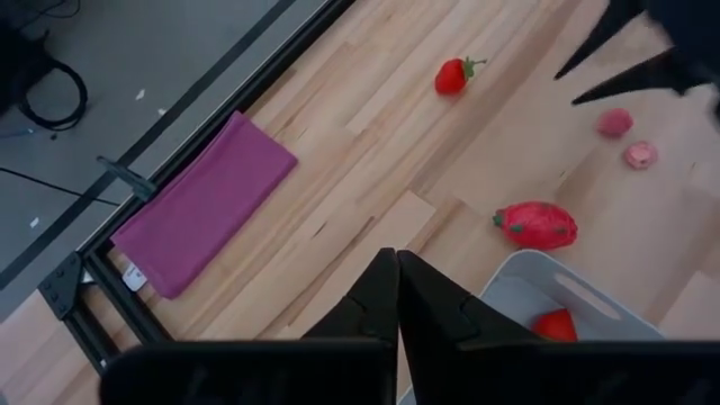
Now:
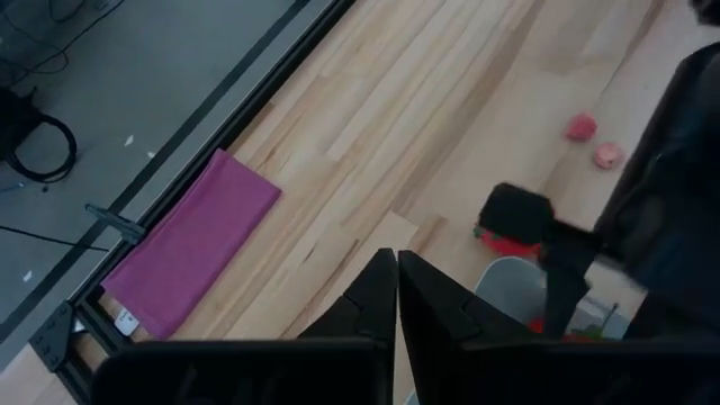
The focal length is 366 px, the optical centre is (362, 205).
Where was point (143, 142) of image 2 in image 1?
[154, 98]
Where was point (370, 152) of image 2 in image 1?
[392, 128]
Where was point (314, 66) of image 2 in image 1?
[341, 33]
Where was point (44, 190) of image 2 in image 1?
[53, 138]
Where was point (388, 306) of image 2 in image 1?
on the gripper
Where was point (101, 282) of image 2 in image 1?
[111, 237]
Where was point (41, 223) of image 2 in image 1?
[49, 170]
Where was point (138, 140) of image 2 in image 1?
[149, 95]
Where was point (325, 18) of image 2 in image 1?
out of view
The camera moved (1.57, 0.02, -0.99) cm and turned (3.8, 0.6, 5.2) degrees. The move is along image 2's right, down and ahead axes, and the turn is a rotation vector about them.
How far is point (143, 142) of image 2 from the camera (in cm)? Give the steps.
In image 1: (154, 98)
Lens distortion: small
Corrected for the turn = (154, 98) rotated by (-3.8, -0.6, -5.2) degrees = (144, 142)
Shift in x = 144 - 143 = 1 px, too small to triangulate
Estimated depth ≈ 171.7 cm
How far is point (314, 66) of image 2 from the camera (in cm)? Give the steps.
In image 1: (341, 33)
Lens distortion: small
Corrected for the turn = (341, 33) rotated by (-3.8, -0.6, -5.2) degrees = (324, 64)
Shift in x = 324 - 314 = 10 px
Pixels from centre = 324 - 362 = -38 px
Depth = (focal length * move right - pixels from centre * move ahead) / shift = (366 * 1.57 - (-38) * (-0.99)) / 10 = (574.62 - 37.62) / 10 = 537 / 10 = 53.7 cm
